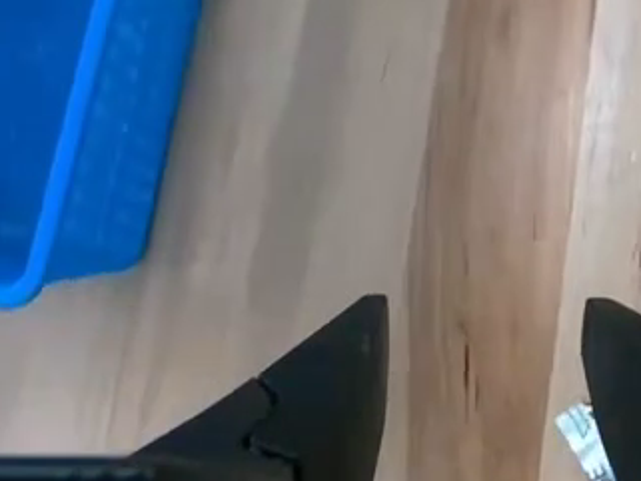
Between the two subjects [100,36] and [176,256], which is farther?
[176,256]

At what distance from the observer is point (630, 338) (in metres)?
0.083

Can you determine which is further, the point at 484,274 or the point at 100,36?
the point at 484,274

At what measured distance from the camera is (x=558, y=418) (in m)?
0.164

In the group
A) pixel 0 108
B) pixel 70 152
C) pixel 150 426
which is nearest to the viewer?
pixel 70 152

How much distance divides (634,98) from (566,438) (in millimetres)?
96

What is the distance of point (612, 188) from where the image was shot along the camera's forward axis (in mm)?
169

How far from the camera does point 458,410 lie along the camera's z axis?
17.2 centimetres

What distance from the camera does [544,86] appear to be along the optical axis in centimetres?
17.8

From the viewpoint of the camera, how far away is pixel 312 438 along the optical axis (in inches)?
2.52

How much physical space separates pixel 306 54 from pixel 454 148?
55mm

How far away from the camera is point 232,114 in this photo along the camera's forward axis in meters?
0.203

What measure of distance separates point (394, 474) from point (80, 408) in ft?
0.305

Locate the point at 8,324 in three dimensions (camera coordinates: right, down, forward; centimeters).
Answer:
(-9.1, 2.5, 21.1)

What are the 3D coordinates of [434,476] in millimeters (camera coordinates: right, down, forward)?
(31, 63, 171)

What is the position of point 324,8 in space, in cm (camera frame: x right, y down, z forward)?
(0.2, -7.2, 20.1)

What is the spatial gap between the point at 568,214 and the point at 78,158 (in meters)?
0.122

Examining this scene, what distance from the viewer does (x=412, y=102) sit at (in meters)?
0.188

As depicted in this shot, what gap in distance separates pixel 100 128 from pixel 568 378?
0.132 meters

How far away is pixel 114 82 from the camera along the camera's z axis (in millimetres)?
162

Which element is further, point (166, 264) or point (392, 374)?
point (166, 264)

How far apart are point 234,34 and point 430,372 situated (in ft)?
0.392

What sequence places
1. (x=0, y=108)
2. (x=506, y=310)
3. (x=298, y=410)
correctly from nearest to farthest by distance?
(x=298, y=410) → (x=506, y=310) → (x=0, y=108)
